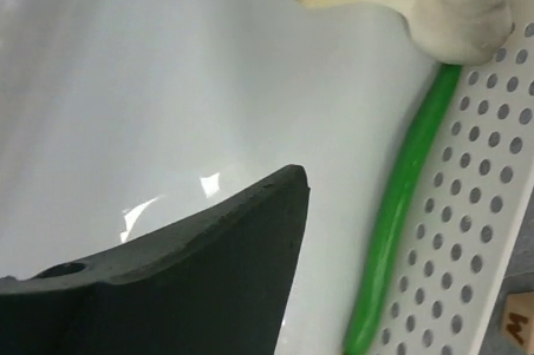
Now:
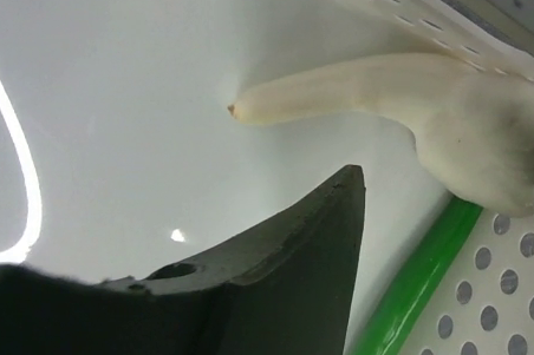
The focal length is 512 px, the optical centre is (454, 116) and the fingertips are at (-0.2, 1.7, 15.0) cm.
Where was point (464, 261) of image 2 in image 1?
[453, 110]
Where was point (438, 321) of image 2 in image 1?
[439, 159]
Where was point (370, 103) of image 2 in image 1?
out of view
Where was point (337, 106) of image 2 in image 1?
out of view
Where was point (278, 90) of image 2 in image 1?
out of view
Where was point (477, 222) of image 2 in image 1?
[458, 82]
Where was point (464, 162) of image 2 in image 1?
[440, 28]
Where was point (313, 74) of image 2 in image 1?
out of view
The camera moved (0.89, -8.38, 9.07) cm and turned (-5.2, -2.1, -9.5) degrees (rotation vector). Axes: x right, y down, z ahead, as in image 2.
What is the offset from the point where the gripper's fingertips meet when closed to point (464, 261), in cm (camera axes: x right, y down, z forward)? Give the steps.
In image 1: (453, 110)
Lens distortion: small
With the camera's turn undone = (453, 110) rotated by (5.2, 2.1, 9.5) degrees = (477, 65)
Shift in y = 65 - 261 = -196 px
Pixels from centre = 65 - 116 = -51 px
Depth = (focal length * move down - pixels from centre * move ahead) / shift = (512 * (-8.38) - (-51) * 9.07) / (-196) = (-4290.56 - (-462.57)) / (-196) = -3827.99 / (-196) = 19.5 cm
Right of the camera = (x - centre x) * depth / focal length = (464 - 454) * 19.5 / 512 = 0.4 cm
Down from the camera = (y - centre y) * depth / focal length = (261 - 116) * 19.5 / 512 = 5.5 cm
From the fingertips = (right, down, depth) - fingertips = (0.4, 5.5, 19.5) - (-0.2, 1.7, 15.0) = (0.6, 3.8, 4.5) cm
Is that point where the fingertips would close? no
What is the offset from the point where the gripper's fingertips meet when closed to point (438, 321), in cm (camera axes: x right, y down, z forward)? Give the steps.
In image 1: (439, 159)
Lens distortion: small
With the camera's turn undone = (439, 159) rotated by (5.2, 2.1, 9.5) degrees = (455, 111)
Shift in y = 111 - 321 = -210 px
Pixels from centre = 111 - 116 = -5 px
Depth = (focal length * move down - pixels from centre * move ahead) / shift = (512 * (-8.38) - (-5) * 9.07) / (-210) = (-4290.56 - (-45.35)) / (-210) = -4245.21 / (-210) = 20.2 cm
Right of the camera = (x - centre x) * depth / focal length = (438 - 454) * 20.2 / 512 = -0.6 cm
Down from the camera = (y - centre y) * depth / focal length = (321 - 116) * 20.2 / 512 = 8.1 cm
From the fingertips = (right, down, depth) - fingertips = (-0.6, 8.1, 20.2) - (-0.2, 1.7, 15.0) = (-0.4, 6.4, 5.2) cm
Is that point where the fingertips would close? no
